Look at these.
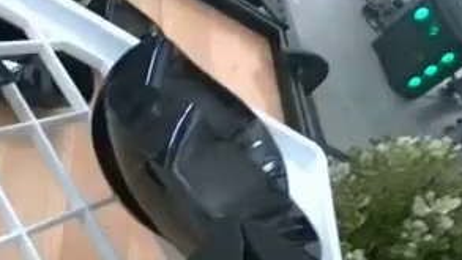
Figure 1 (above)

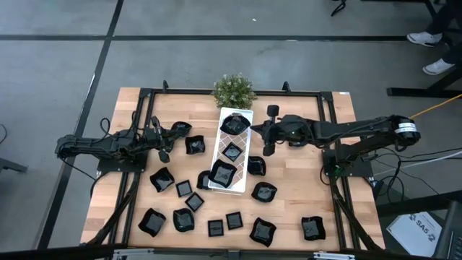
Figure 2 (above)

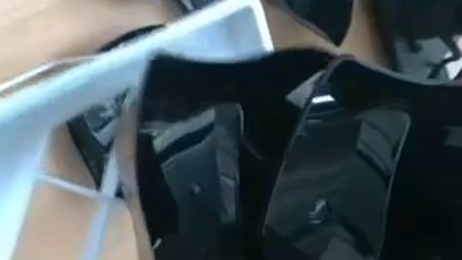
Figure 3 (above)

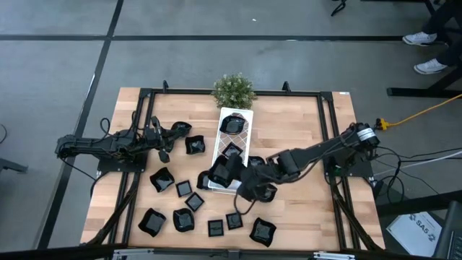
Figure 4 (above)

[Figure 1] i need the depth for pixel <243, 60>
24.2 inches

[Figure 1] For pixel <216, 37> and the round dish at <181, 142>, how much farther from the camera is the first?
17.5 inches

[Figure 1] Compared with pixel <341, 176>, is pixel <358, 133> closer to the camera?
no

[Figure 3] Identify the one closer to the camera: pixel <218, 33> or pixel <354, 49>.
pixel <218, 33>

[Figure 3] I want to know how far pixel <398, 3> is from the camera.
20.2 inches

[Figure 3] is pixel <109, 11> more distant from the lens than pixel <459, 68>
no

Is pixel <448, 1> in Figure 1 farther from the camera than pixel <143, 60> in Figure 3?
yes

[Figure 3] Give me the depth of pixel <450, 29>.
19.3 inches

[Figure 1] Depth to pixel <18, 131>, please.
6.7 inches

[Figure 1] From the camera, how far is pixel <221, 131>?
6.9 inches

